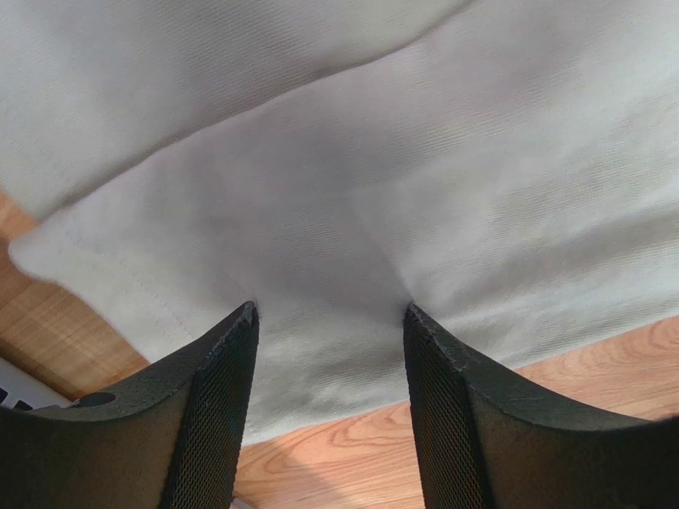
Which is closest to the camera between point x=139, y=68 and point x=659, y=300? Answer: point x=139, y=68
Could you tell me how far apart point x=648, y=466 and point x=562, y=172 really are, in cm? Number only. Answer: 9.6
Hey, which is nearer the camera, point x=648, y=466 or point x=562, y=172? Answer: point x=648, y=466
How far from the camera would you say point x=78, y=201 is, in cm? Number only. Answer: 13.7
What's the z-distance of point x=337, y=110 from the camera, in cm? Number only. Answer: 11.4
